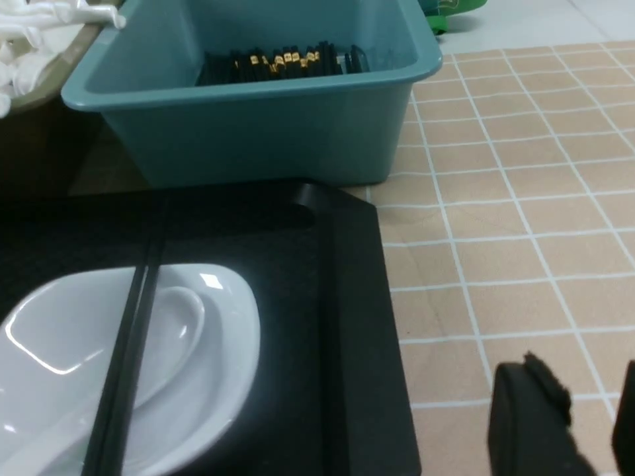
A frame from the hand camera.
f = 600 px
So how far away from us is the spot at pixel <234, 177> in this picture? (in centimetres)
Close to 42.1 centimetres.
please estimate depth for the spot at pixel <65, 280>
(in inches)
The spot at pixel <65, 280> sits about 12.5 inches away.
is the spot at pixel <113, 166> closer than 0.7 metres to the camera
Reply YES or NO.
YES
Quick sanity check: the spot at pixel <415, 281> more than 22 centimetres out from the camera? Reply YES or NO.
YES
